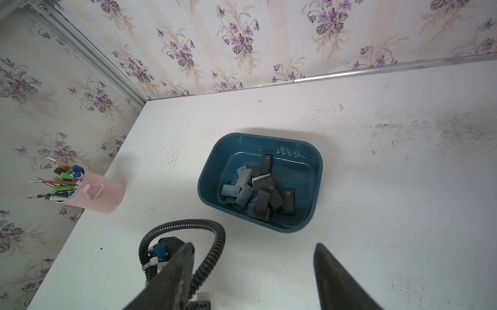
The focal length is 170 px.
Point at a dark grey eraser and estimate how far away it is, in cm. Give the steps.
Position in the image: (277, 200)
Opposite edges: (268, 187), (279, 206)
Span in the image = √((279 - 268)² + (206 - 187)²) = 22 px
True span ≈ 4.2 cm
Distance from the camera = focal length × true span / span in the image = 170 × 4.2 / 22 = 32.5 cm
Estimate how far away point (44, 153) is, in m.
0.53
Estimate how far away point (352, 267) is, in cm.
28.3
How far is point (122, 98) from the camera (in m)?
0.73
